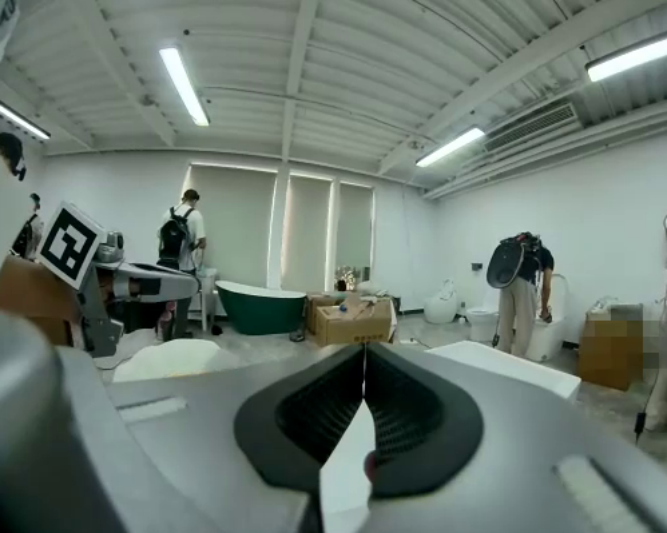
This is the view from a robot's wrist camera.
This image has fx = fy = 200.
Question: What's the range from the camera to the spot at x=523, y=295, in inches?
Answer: 50.8 inches.

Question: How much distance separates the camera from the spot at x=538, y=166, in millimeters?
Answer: 1622 millimeters.

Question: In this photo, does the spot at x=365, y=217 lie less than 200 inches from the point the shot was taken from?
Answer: Yep.

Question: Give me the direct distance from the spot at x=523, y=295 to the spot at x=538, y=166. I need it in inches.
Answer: 75.2 inches.

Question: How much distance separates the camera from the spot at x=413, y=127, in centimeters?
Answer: 209.0 centimeters.

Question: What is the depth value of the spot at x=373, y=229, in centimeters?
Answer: 351.0 centimeters.

